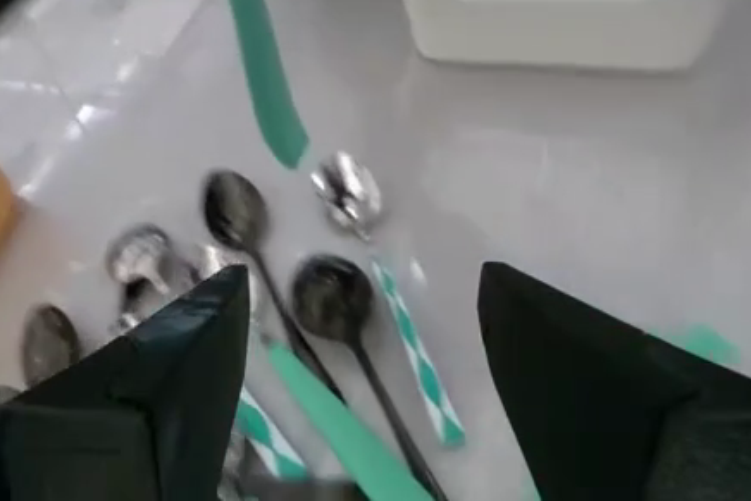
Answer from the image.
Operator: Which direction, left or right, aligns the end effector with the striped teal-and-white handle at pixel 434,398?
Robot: The striped teal-and-white handle at pixel 434,398? right.
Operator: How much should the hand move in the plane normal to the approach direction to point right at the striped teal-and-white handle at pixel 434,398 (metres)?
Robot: Move the gripper 0.048 metres right and 0.114 metres down.
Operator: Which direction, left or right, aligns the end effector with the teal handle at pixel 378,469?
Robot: The teal handle at pixel 378,469? right.
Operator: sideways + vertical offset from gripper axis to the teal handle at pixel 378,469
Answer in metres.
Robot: In the gripper frame, pointing the fingers straight at the teal handle at pixel 378,469 calls for a shift of 0.020 metres right and 0.132 metres down.
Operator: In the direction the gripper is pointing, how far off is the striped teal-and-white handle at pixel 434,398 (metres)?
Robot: Around 0.106 metres to go.
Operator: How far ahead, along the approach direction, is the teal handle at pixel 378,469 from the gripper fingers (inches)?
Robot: The teal handle at pixel 378,469 is 3.3 inches ahead.
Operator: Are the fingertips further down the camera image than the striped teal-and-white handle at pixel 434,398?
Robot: No.
